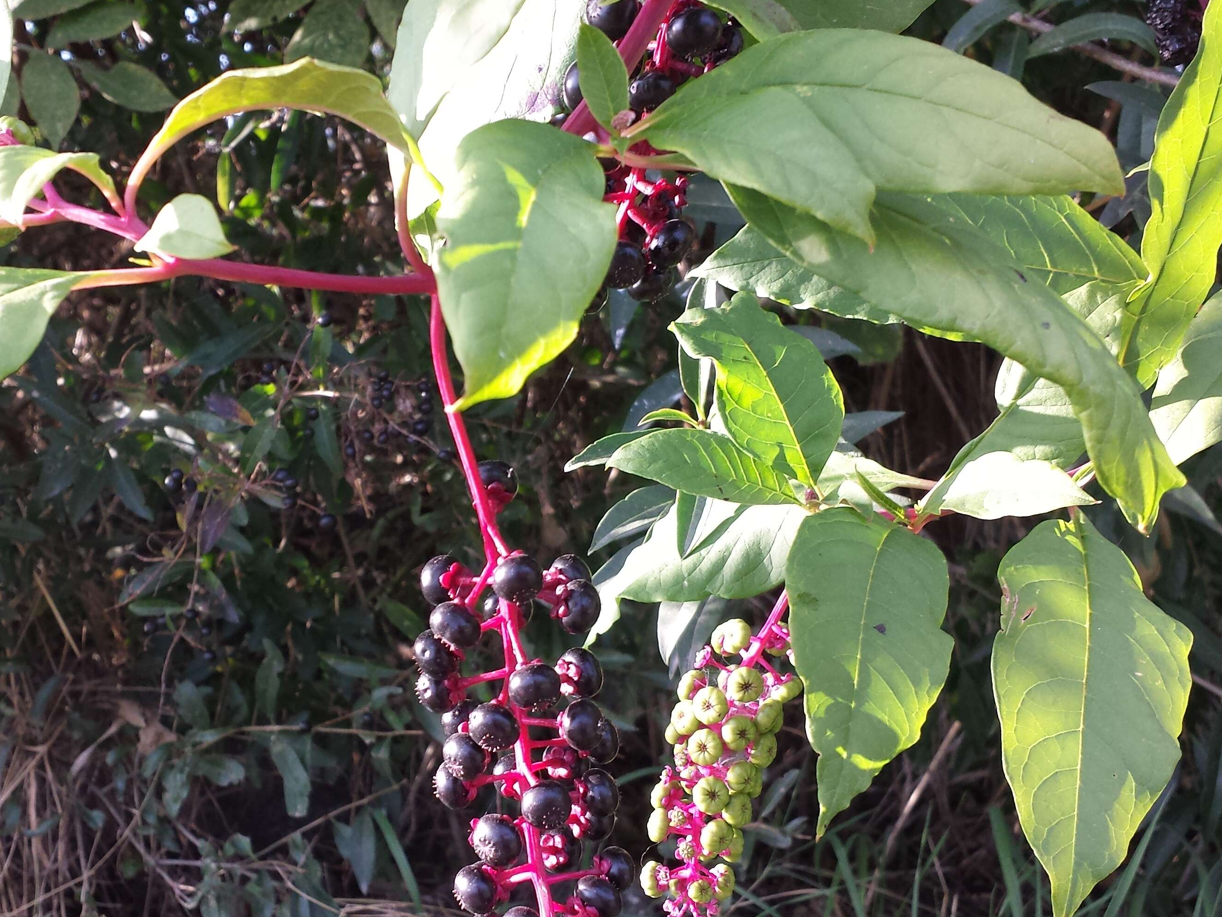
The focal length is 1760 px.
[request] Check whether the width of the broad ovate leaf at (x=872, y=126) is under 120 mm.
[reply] Yes.
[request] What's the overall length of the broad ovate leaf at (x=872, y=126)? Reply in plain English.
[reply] Around 115 mm, longest side.
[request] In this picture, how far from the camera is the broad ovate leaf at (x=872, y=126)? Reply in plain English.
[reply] Looks like 439 mm.
